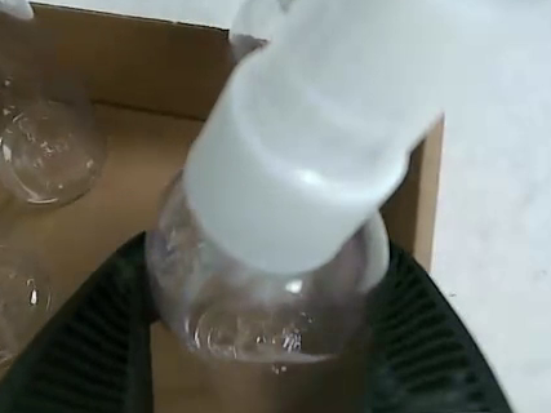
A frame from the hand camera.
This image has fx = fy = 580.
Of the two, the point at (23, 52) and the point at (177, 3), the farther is the point at (177, 3).
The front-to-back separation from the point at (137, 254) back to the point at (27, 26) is 0.028 m.
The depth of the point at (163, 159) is 0.202 m.
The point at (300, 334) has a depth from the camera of 0.113 m.
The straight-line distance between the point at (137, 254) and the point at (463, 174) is 0.125 m.
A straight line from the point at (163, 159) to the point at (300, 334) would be 0.107 m long.
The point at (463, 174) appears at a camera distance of 0.202 m.
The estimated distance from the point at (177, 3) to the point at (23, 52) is 0.093 m.
